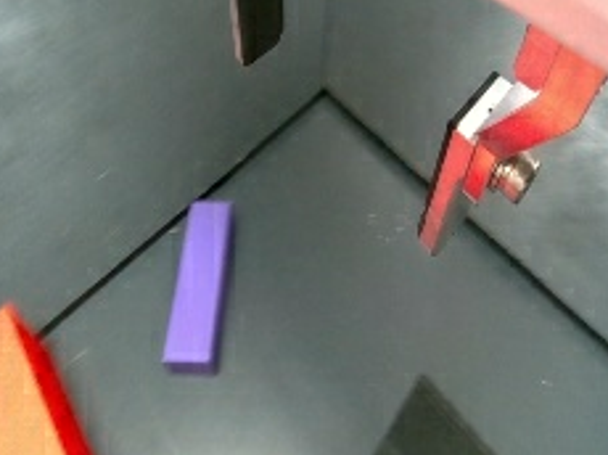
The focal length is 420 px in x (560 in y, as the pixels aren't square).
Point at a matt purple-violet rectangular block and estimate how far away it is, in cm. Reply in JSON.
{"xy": [194, 329], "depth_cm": 28.2}
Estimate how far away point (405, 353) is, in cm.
29.6
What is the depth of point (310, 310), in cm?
31.2
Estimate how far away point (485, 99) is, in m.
0.110
